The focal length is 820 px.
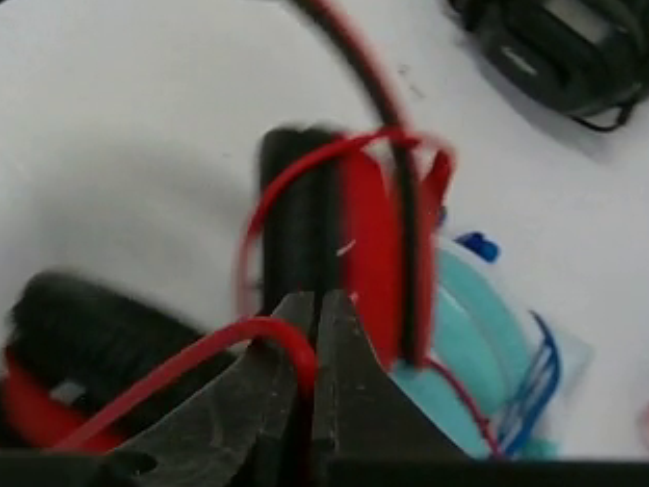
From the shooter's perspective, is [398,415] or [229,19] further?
[229,19]

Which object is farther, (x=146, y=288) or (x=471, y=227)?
(x=471, y=227)

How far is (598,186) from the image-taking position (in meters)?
0.472

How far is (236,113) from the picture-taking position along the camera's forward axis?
0.422 meters

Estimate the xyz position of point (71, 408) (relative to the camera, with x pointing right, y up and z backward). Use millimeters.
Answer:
(-67, -44, -221)

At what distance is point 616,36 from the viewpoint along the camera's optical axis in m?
0.409

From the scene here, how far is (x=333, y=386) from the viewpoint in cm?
9.9

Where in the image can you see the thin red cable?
(184, 363)

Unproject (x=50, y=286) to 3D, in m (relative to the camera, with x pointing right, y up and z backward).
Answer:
(-0.078, -0.012, -0.236)

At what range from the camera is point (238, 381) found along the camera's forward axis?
101mm

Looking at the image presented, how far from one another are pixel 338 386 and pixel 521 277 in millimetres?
360

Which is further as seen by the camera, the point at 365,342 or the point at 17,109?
the point at 17,109

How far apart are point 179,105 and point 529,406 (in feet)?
0.736

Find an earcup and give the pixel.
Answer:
(383, 236)

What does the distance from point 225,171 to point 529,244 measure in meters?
0.171

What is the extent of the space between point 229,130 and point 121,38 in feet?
0.235

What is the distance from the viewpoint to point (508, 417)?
36.7cm

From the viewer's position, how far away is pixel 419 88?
45.5 cm

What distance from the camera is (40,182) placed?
38.6 cm
